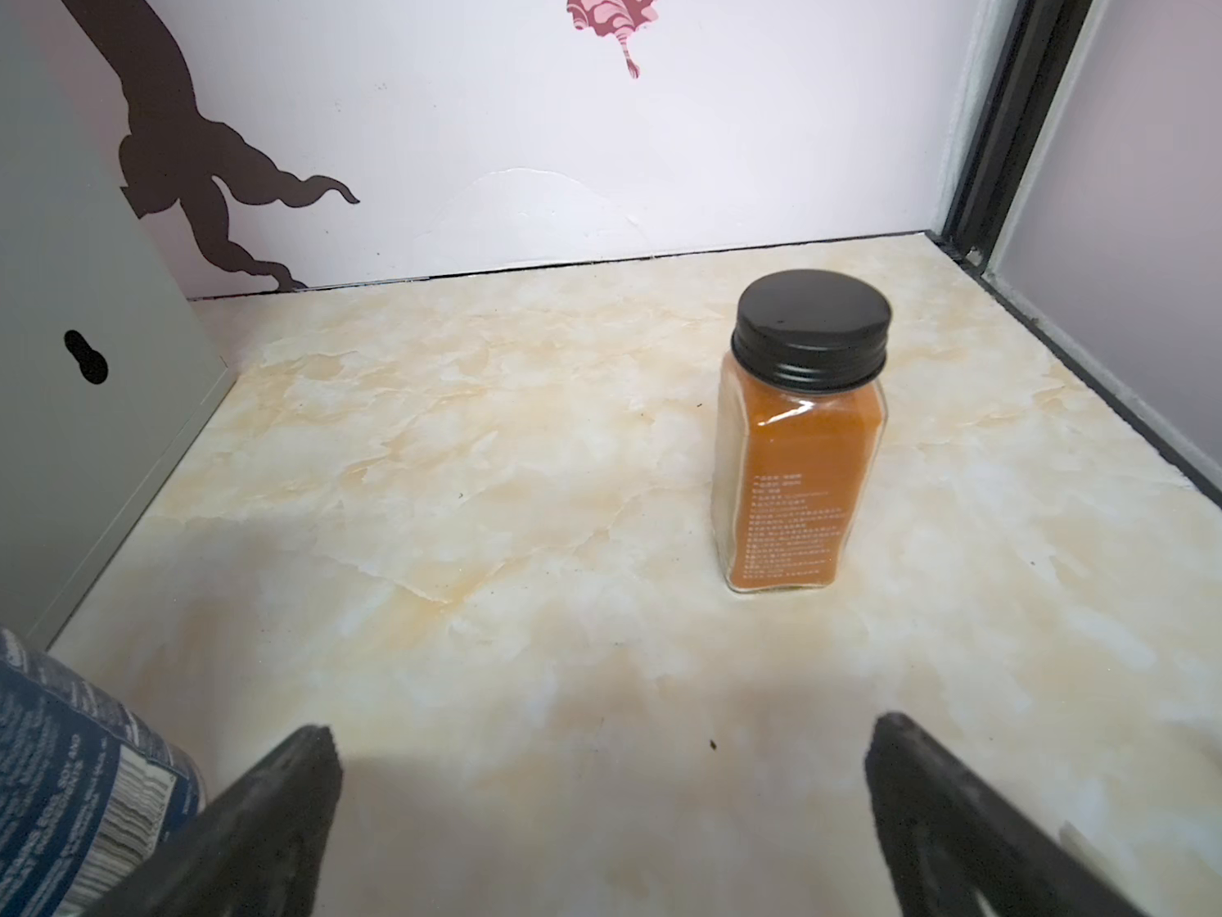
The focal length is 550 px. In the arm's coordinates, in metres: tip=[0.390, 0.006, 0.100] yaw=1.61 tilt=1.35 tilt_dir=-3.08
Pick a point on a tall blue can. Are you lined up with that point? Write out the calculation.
Tall blue can: at (14, 791)
Spot straight below the gripper: (622, 898)
Offset right in the picture ≈ -0.127 m
Offset up in the picture ≈ 0.006 m
Picture right, in the arm's axes = (cos(yaw), sin(yaw)) = (cos(1.61), sin(1.61)) = (-0.039, 0.999)
Picture up, in the arm's axes = (-sin(yaw), cos(yaw)) = (-0.999, -0.039)
Move = offset right × picture right + offset up × picture up = -0.127 × (-0.039, 0.999) + 0.006 × (-0.999, -0.039) = (-0.001, -0.127) m
New position = tip + move = (0.390, 0.006) + (-0.001, -0.127) = (0.389, -0.121) m
Distance to move = √((-0.001)² + (-0.127)²) = 0.127 m
Lined up (within 0.02 m)? 0.127 ≥ 0.02, so no
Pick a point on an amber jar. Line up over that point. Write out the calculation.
Amber jar: at (800, 412)
Spot straight below the gripper: (622, 898)
Offset right in the picture ≈ 0.059 m
Offset up in the picture ≈ 0.083 m
Picture right, in the arm's axes = (cos(yaw), sin(yaw)) = (cos(1.61), sin(1.61)) = (-0.039, 0.999)
Picture up, in the arm's axes = (-sin(yaw), cos(yaw)) = (-0.999, -0.039)
Move = offset right × picture right + offset up × picture up = 0.059 × (-0.039, 0.999) + 0.083 × (-0.999, -0.039) = (-0.085, 0.056) m
New position = tip + move = (0.390, 0.006) + (-0.085, 0.056) = (0.305, 0.062) m
Distance to move = √((-0.085)² + 0.056²) = 0.102 m
Lined up already (within 0.02 m)? 0.102 ≥ 0.02, so no
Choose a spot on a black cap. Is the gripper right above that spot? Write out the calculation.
Black cap: at (811, 317)
Spot straight below the gripper: (622, 898)
Offset right in the picture ≈ 0.064 m
Offset up in the picture ≈ 0.097 m
Picture right, in the arm's axes = (cos(yaw), sin(yaw)) = (cos(1.61), sin(1.61)) = (-0.039, 0.999)
Picture up, in the arm's axes = (-sin(yaw), cos(yaw)) = (-0.999, -0.039)
Move = offset right × picture right + offset up × picture up = 0.064 × (-0.039, 0.999) + 0.097 × (-0.999, -0.039) = (-0.099, 0.060) m
New position = tip + move = (0.390, 0.006) + (-0.099, 0.060) = (0.291, 0.066) m
Distance to move = √((-0.099)² + 0.060²) = 0.116 m
Lined up (within 0.02 m)? 0.116 ≥ 0.02, so no
